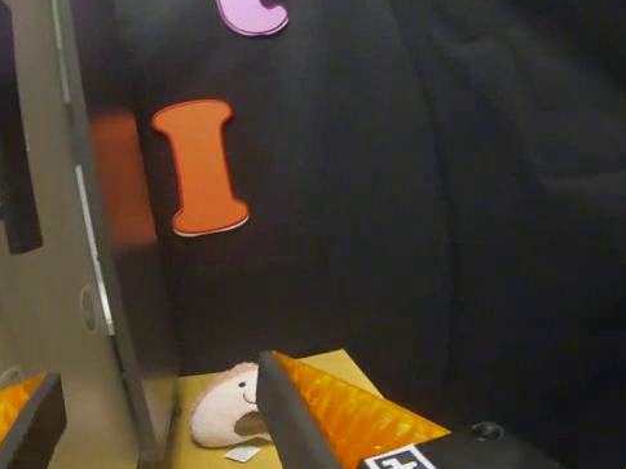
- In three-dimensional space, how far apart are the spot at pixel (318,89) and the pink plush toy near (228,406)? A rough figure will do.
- 71 cm.
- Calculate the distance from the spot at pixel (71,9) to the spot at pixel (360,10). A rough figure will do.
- 76 cm.
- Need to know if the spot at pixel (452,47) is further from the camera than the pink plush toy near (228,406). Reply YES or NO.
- YES.
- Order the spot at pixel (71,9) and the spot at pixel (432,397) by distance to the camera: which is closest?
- The spot at pixel (71,9).
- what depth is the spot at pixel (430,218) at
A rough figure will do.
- 98 cm.
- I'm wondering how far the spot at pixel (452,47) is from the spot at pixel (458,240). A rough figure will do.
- 51 cm.
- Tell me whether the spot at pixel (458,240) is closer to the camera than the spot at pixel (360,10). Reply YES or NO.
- NO.
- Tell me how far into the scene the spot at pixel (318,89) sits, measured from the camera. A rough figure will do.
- 86 cm.
